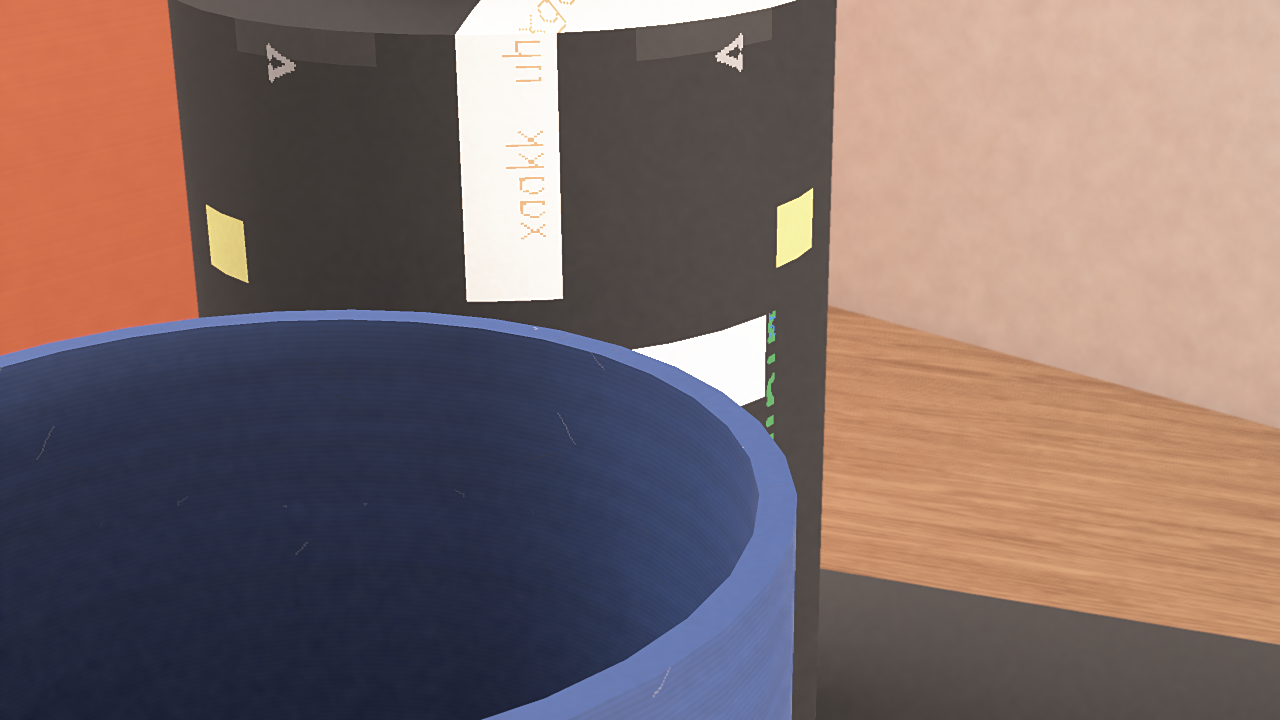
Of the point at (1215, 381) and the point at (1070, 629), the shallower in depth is the point at (1070, 629).
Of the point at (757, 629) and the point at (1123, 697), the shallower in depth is the point at (757, 629).
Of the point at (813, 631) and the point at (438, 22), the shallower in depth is the point at (438, 22).
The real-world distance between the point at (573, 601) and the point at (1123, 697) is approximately 158 mm.
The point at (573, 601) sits 191 mm from the camera.
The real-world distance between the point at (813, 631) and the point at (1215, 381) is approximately 3810 mm.
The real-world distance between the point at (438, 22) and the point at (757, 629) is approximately 101 mm.
